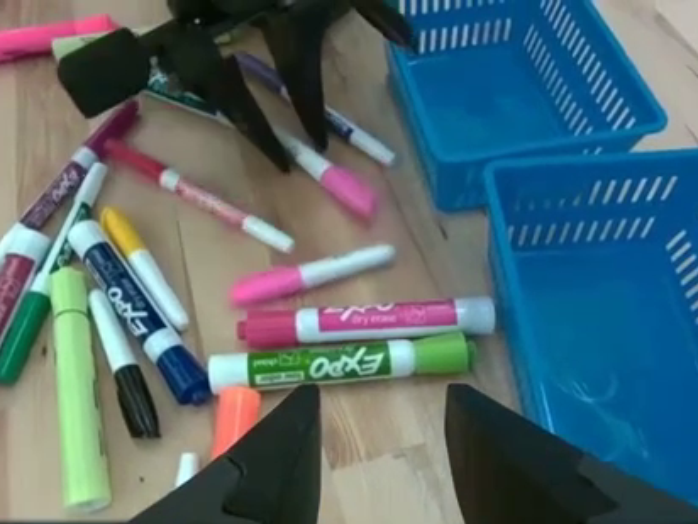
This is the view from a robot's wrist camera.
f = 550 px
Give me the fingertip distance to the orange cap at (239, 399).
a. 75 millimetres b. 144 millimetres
b
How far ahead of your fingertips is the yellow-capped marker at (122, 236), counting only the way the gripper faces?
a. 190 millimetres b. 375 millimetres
a
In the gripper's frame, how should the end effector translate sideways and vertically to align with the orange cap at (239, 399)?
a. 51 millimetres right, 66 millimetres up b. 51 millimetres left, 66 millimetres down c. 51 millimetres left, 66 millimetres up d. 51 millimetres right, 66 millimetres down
b
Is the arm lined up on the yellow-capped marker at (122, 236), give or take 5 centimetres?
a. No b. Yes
a
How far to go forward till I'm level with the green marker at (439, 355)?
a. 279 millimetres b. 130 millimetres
b
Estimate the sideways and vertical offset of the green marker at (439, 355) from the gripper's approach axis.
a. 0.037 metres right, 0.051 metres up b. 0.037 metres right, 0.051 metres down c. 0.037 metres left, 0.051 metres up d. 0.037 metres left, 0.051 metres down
b
